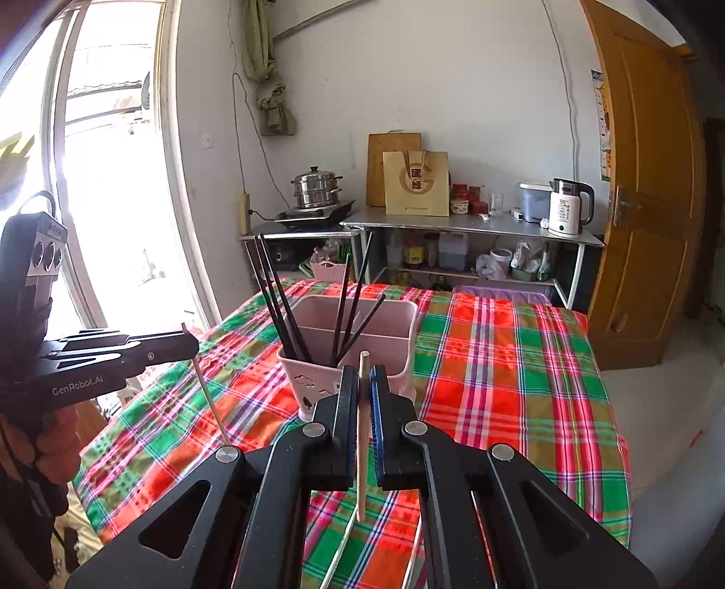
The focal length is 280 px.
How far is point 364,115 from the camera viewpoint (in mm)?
1363

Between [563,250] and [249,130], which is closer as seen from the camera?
[563,250]

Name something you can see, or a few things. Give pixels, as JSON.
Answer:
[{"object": "wire rack", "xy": [339, 550]}, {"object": "window", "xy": [113, 181]}]

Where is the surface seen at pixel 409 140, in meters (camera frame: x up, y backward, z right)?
(0.892, -1.321, 0.270)

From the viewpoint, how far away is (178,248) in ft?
4.05

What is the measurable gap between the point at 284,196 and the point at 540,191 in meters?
1.54

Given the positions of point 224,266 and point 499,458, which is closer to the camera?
point 499,458

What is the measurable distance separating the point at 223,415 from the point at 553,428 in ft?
1.49

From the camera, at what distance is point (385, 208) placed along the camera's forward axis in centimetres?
147.1

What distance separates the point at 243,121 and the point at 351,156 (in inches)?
27.39

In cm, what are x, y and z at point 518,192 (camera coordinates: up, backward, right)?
(60.8, -125.6, 85.8)

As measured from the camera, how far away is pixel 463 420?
0.32 meters

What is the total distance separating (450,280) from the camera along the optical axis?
5.089 feet

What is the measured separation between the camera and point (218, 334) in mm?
545

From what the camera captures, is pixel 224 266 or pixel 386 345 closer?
pixel 386 345

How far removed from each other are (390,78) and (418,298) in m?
1.41

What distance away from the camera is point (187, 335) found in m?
0.17

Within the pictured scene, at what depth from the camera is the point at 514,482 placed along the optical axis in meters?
0.05
